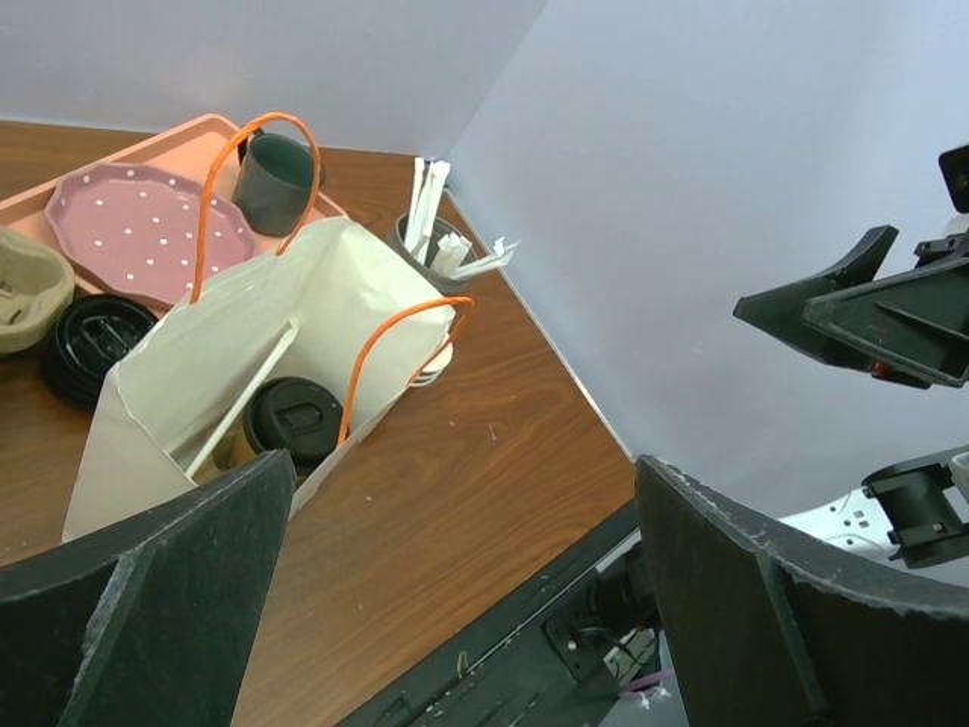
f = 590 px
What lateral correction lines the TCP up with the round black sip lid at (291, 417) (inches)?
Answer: 6.1 inches left
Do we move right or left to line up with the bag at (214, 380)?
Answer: left
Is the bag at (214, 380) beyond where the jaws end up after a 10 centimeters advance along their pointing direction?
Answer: yep
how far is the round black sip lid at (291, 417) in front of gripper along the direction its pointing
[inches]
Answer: approximately 8.3 inches
